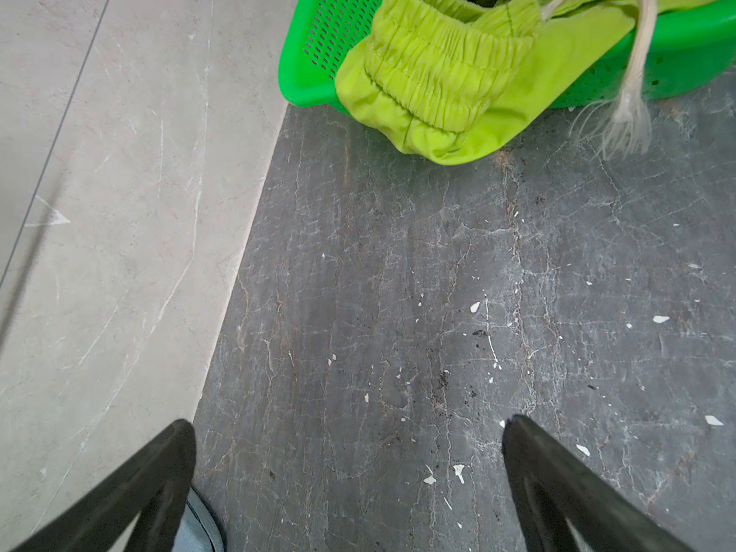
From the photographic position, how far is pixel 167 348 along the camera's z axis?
1.361 ft

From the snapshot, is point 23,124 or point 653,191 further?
point 23,124

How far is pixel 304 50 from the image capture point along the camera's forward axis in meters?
0.330

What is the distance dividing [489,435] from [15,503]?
0.481 meters

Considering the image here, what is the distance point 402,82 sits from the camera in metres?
0.181

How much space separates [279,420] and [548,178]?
333 mm

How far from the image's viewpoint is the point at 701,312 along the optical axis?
0.615 ft

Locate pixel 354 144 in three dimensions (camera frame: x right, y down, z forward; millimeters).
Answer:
(-18, -148, 371)

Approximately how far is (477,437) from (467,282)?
0.107m

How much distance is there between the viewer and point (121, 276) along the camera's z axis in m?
0.361

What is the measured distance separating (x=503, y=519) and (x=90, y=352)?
1.426 feet

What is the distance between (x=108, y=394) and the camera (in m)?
0.371

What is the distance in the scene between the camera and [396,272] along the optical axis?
0.988 feet

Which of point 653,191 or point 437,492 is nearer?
point 653,191

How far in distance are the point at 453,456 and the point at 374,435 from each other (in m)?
0.069

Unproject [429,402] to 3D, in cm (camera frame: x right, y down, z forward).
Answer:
(4.8, 9.4, 25.9)

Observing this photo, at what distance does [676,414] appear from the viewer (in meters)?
0.185

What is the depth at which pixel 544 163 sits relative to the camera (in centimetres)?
24.9

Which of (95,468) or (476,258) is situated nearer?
(476,258)

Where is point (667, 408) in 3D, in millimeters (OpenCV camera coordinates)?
(164, 68, 188)

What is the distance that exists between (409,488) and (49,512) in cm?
41.1

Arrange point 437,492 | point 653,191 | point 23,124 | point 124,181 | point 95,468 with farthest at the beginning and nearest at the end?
point 95,468 > point 124,181 > point 23,124 > point 437,492 > point 653,191

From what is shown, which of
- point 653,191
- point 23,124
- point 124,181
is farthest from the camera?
point 124,181
